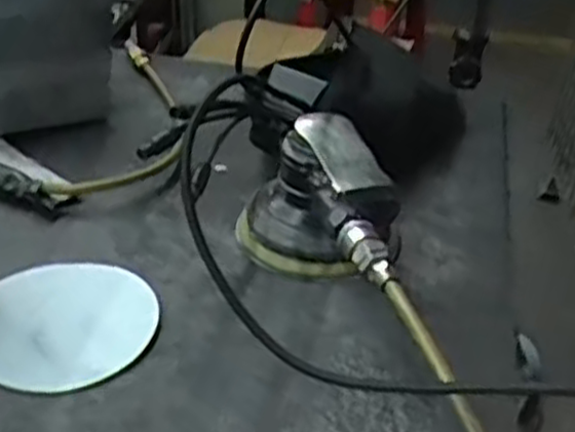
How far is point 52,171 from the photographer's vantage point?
646mm

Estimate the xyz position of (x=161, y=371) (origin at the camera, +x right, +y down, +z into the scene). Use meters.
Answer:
(-0.074, 0.092, 0.472)

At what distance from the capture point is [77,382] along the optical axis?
0.460 m

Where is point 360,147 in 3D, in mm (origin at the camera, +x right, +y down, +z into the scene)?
(48, -45, 531)

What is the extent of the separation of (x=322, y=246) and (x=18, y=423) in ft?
0.741

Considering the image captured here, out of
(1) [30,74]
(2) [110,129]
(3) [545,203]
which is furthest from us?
(3) [545,203]

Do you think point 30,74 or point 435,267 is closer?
point 435,267

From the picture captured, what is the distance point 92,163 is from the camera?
2.190ft

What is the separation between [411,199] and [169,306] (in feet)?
0.852

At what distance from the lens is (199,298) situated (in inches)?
20.52

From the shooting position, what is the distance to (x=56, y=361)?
0.475 metres

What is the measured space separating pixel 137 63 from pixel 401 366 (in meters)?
0.501

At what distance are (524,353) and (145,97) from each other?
675 mm

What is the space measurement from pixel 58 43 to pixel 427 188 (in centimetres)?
34.2

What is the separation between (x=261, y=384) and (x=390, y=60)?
1.378 ft

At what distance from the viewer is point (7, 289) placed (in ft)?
1.715

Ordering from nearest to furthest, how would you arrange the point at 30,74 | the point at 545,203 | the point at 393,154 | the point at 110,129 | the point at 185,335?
the point at 185,335 < the point at 30,74 < the point at 110,129 < the point at 393,154 < the point at 545,203

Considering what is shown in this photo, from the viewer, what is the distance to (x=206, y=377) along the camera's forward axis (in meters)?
0.466

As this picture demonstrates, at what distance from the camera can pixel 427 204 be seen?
2.210 ft

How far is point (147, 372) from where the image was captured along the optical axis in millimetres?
471

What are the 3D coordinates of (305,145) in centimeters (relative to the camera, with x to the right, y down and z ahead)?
(1.2, -4.8, 54.3)
